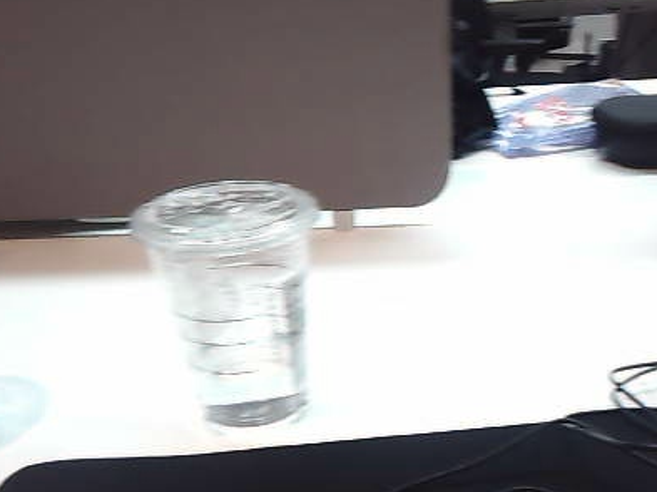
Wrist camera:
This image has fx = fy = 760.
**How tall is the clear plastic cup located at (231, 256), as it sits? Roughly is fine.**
13 cm

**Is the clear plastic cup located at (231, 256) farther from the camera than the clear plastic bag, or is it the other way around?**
the clear plastic bag

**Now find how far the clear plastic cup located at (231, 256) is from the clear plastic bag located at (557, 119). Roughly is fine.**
72 cm

